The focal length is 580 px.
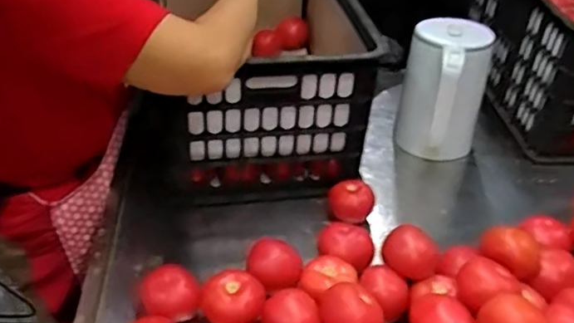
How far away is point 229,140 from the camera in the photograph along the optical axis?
86.6 cm

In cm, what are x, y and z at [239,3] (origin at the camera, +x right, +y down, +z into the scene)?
(-6.4, -21.4, 77.8)

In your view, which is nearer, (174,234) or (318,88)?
(318,88)

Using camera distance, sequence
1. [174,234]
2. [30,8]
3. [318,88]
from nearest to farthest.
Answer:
[30,8], [318,88], [174,234]

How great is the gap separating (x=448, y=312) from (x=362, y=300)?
93mm

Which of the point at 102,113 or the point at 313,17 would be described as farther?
the point at 313,17

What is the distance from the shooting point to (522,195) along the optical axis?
1.067 m

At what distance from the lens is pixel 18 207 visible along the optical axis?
886mm

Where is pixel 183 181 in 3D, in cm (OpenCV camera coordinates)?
(-16.1, 3.1, 89.8)

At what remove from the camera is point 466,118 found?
1037 mm

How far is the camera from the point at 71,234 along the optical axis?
906 mm

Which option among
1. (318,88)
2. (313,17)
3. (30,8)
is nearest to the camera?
(30,8)

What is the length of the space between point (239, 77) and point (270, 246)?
23.1 centimetres

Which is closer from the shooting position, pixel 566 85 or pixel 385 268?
pixel 385 268

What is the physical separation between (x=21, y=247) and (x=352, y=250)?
20.78 inches

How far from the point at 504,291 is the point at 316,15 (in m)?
0.721

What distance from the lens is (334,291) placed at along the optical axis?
68.5 centimetres

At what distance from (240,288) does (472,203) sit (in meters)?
0.527

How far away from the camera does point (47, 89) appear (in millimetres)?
803

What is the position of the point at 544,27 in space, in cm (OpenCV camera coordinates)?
(44.8, -23.4, 103.2)

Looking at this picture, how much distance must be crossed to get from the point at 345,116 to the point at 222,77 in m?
0.232

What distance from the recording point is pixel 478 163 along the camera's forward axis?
1.068 meters

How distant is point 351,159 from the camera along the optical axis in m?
0.935
